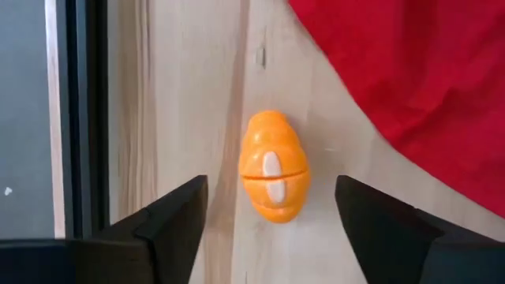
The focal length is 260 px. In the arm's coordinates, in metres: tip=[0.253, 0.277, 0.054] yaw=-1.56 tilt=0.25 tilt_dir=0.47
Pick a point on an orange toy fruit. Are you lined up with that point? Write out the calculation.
Orange toy fruit: pixel (272, 165)
Going straight down, the gripper lands at: (279, 171)
Error right in the picture ≈ -0.003 m
Error up in the picture ≈ 0.003 m
Picture right, in the arm's axes = (cos(yaw), sin(yaw)) = (cos(-1.56), sin(-1.56)) = (0.011, -1.000)
Picture up, in the arm's axes = (-sin(yaw), cos(yaw)) = (1.000, 0.011)
Move = error right × picture right + error up × picture up = -0.003 × (0.011, -1.000) + 0.003 × (1.000, 0.011) = (0.003, 0.003) m
New position = tip + move = (0.253, 0.277) + (0.003, 0.003) = (0.256, 0.280) m
Length of the move = √(0.003² + 0.003²) = 0.004 m
Lined up (within 0.02 m)? 0.004 < 0.02, so yes
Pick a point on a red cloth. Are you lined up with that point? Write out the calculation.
Red cloth: pixel (414, 50)
Going straight down, the gripper lands at: (279, 171)
Error right in the picture ≈ 0.080 m
Error up in the picture ≈ 0.069 m
Picture right, in the arm's axes = (cos(yaw), sin(yaw)) = (cos(-1.56), sin(-1.56)) = (0.011, -1.000)
Picture up, in the arm's axes = (-sin(yaw), cos(yaw)) = (1.000, 0.011)
Move = error right × picture right + error up × picture up = 0.080 × (0.011, -1.000) + 0.069 × (1.000, 0.011) = (0.070, -0.079) m
New position = tip + move = (0.253, 0.277) + (0.070, -0.079) = (0.323, 0.198) m
Length of the move = √(0.070² + (-0.079)²) = 0.106 m
Lined up (within 0.02 m)? 0.106 ≥ 0.02, so no
